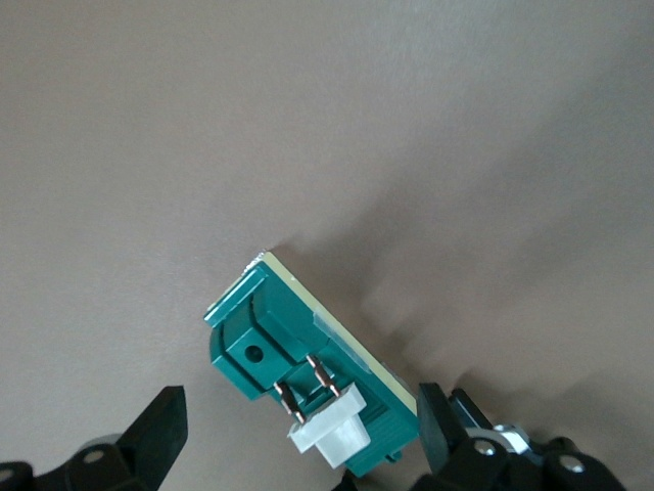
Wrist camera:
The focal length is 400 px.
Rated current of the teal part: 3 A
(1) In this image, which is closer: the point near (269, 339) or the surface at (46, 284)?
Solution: the point near (269, 339)
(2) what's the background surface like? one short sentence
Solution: It's a plain, smooth greyish-beige surface with soft shadows on it.
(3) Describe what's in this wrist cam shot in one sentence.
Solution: A teal plastic part with a white block and two metal pins on it sits by the black gripper finger on the right, against a plain greyish-beige surface, with another black finger at lower left.
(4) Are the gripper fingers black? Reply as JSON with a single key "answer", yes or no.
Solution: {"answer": "yes"}
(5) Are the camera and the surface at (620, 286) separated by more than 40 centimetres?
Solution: nope
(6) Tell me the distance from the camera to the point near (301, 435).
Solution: 18.0 centimetres
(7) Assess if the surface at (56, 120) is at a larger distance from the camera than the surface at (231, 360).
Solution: yep
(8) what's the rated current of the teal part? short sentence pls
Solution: The teal part is rated at 3 A.
